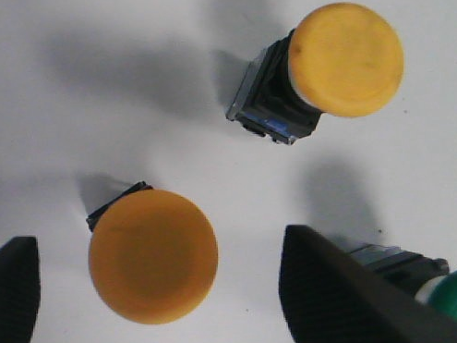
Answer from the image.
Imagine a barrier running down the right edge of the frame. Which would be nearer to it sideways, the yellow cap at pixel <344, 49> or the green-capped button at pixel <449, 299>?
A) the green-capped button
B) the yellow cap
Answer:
A
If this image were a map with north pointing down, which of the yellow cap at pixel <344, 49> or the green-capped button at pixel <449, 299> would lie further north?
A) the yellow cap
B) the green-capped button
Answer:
B
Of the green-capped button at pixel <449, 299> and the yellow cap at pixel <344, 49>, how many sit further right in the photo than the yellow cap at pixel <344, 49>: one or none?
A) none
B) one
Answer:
B
